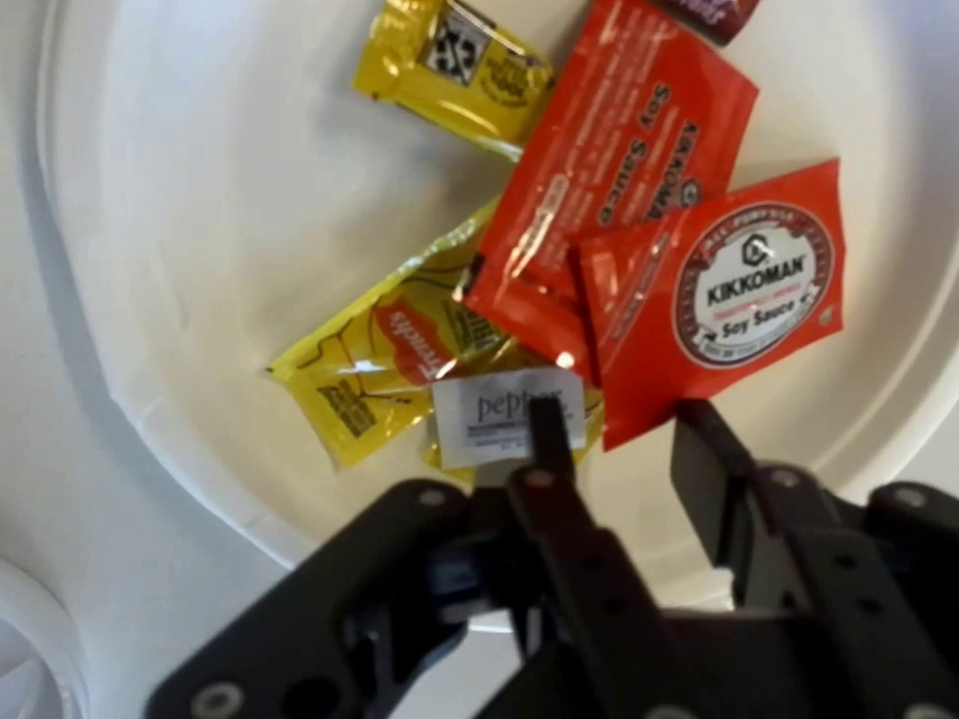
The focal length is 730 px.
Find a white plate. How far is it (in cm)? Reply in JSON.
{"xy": [249, 188], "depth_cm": 16.1}
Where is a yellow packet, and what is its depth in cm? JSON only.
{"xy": [404, 338], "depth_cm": 16.9}
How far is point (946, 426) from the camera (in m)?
0.214
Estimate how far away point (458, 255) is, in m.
0.163
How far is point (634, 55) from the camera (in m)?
0.153
